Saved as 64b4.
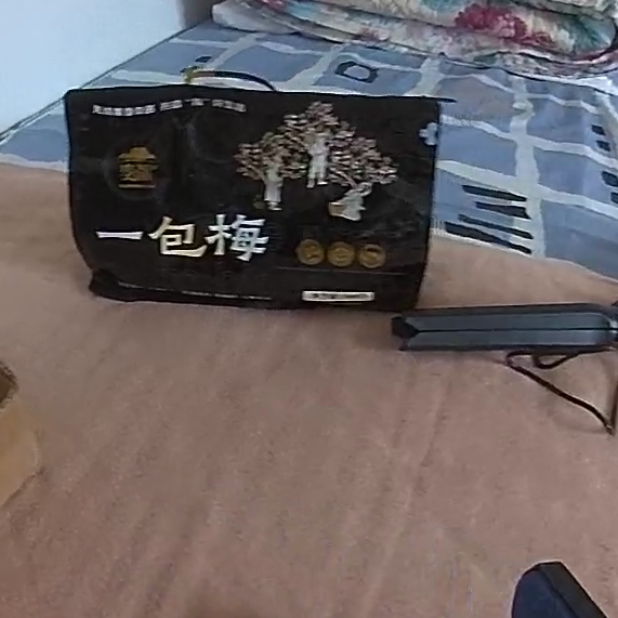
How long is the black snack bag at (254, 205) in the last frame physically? 23.4 centimetres
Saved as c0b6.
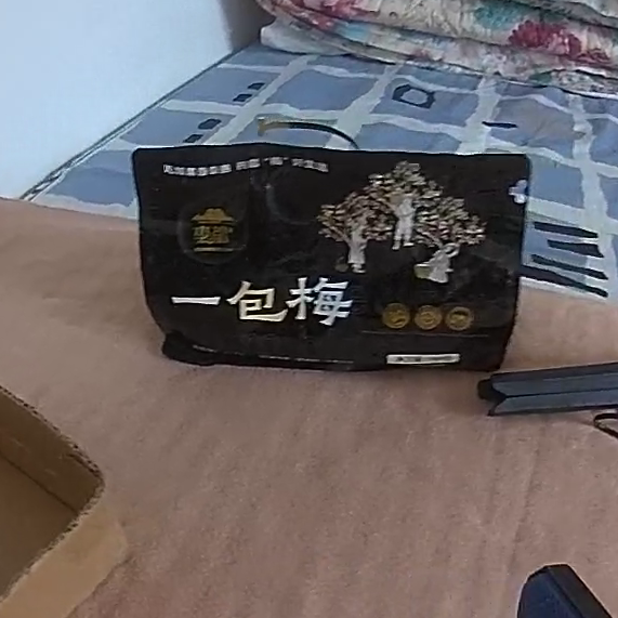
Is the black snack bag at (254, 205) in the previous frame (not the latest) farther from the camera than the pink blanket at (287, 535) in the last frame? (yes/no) Yes
